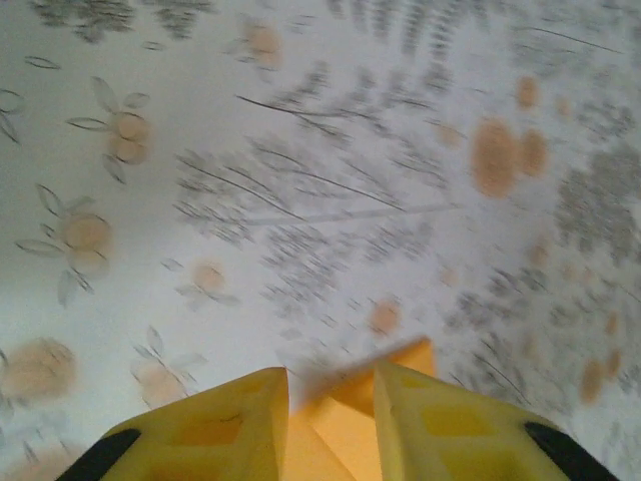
Prompt: What is the Euclidean distance between the spot at pixel (232, 275) and the spot at pixel (507, 81)? Give it in inches. Reply in plain English.
Response: approx 8.0 in

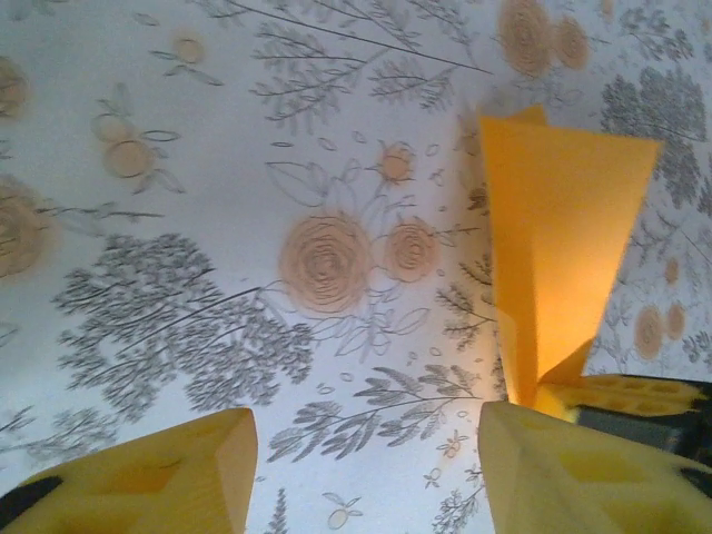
Prompt: What is the Euclidean distance between the spot at pixel (679, 116) and the spot at pixel (638, 338)? Give it in inches. Reply in plain English.
Response: approx 6.9 in

